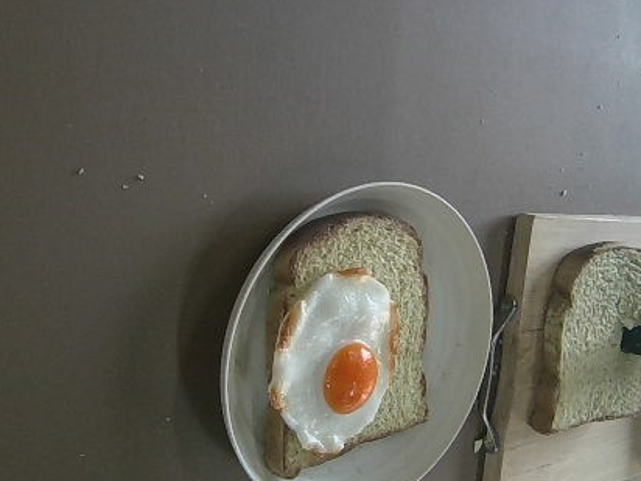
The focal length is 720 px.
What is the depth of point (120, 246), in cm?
34.2
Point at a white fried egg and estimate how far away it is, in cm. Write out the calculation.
Pixel: (338, 337)
Endpoints: (314, 450), (354, 267)
Size in the image = sqrt((354 - 314)^2 + (450 - 267)^2) = 187 px
Real size ≈ 10.2 cm
Depth = focal length * real size / size in the image = 720 * 10.2 / 187 = 39.3 cm
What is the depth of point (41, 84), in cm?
30.9
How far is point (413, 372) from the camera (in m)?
0.45
